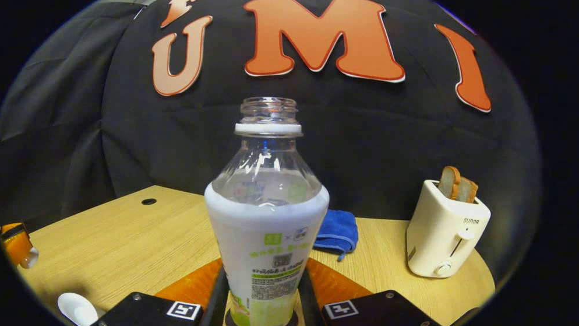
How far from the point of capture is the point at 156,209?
14.47 inches

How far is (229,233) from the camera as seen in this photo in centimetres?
6.8

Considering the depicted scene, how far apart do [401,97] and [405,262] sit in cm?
33.9

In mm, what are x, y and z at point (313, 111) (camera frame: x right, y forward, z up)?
(48, 348, 114)

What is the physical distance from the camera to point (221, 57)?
1.170ft

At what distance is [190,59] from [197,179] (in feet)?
1.272

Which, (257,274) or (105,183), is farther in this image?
(105,183)

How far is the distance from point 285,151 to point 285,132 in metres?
0.010

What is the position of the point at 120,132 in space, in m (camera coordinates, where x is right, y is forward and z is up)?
(-0.573, 0.435, 0.139)

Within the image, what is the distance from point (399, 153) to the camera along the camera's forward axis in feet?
1.076

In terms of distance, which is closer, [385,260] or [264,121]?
[264,121]

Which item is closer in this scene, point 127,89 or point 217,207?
point 217,207

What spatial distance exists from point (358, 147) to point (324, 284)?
0.999 feet

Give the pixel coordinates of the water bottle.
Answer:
(267, 219)

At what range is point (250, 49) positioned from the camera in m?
0.337

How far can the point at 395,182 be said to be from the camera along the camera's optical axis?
1.141 feet

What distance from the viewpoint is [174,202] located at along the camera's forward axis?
0.418 metres

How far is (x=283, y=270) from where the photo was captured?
7.6 centimetres
